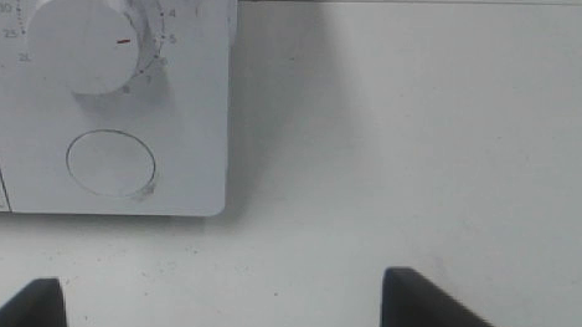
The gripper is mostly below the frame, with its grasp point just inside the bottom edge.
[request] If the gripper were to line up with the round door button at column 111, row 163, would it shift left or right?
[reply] left
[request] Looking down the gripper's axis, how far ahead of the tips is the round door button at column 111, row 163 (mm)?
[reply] That'd be 131 mm.
